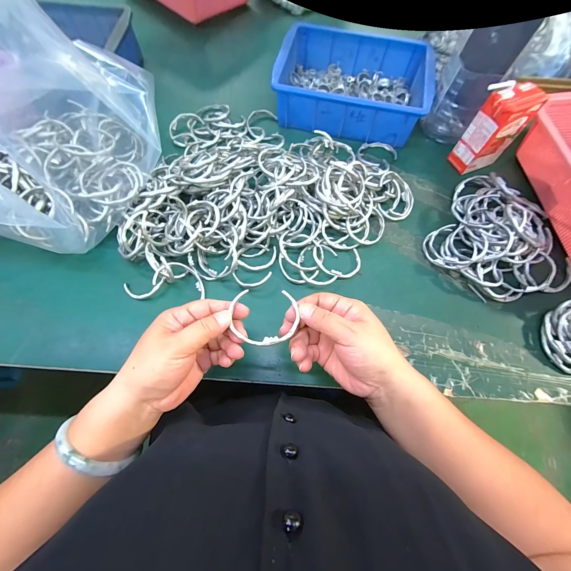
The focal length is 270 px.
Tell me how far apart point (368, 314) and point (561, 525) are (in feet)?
0.712

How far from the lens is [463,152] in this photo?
1.367ft

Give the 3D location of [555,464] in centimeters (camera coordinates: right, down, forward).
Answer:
(92.8, 61.6, 92.7)

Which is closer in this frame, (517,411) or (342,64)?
(342,64)

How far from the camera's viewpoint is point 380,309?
1.157ft

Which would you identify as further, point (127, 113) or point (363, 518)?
point (127, 113)

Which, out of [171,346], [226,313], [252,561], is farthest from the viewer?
[226,313]

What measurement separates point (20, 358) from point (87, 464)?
0.634 feet

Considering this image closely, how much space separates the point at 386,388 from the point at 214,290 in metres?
0.234

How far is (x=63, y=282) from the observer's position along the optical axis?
352mm

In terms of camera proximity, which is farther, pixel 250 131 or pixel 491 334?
pixel 250 131

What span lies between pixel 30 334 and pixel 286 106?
47.8cm

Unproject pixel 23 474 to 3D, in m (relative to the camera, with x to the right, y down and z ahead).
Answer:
(-0.206, 0.148, 0.211)

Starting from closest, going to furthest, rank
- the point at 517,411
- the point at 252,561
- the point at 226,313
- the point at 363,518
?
the point at 252,561 → the point at 363,518 → the point at 226,313 → the point at 517,411

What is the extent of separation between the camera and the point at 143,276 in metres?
0.362

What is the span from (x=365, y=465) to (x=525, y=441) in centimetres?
121.0

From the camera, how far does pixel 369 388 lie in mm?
241

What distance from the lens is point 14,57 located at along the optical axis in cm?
36.6

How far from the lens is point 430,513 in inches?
6.19

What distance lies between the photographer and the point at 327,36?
1.548 ft

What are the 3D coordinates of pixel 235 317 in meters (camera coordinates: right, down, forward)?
(-0.049, 0.031, 0.261)

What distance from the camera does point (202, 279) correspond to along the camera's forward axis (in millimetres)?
354

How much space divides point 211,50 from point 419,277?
24.52 inches
